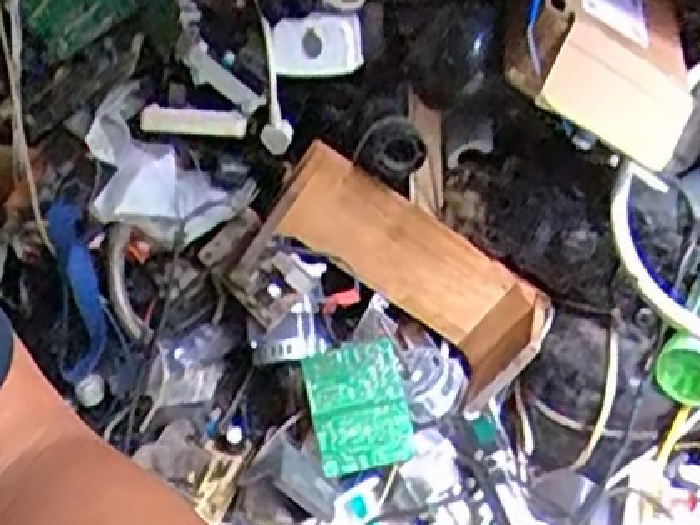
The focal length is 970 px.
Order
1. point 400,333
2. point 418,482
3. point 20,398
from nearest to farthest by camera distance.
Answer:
point 20,398, point 418,482, point 400,333

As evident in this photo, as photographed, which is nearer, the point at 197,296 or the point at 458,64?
the point at 458,64

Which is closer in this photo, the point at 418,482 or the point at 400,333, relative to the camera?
the point at 418,482

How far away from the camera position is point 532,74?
0.849 meters

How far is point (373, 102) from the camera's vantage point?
3.294 ft

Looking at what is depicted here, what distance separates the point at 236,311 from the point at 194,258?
0.082m

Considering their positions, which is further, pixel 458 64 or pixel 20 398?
pixel 458 64

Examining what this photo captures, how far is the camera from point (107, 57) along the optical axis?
100.5cm

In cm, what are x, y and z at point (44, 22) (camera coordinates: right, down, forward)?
(-31.9, -25.0, 99.7)

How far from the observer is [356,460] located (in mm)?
943

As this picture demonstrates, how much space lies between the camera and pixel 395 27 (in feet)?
3.264

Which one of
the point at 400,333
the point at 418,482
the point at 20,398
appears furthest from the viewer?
the point at 400,333

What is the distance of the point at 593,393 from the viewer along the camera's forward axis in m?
0.947

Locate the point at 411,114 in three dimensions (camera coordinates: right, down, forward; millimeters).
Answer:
(63, -150, 986)

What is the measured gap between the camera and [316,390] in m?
0.954

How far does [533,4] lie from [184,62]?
342 mm

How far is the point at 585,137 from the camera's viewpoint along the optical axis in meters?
0.935

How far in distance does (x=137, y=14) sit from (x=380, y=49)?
10.08 inches

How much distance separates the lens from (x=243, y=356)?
105.3cm

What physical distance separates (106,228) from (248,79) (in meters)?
0.210

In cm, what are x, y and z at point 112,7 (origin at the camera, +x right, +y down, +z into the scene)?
(-24.9, -26.8, 100.8)

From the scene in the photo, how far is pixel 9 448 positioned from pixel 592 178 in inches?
30.56

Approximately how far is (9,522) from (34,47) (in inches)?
32.73
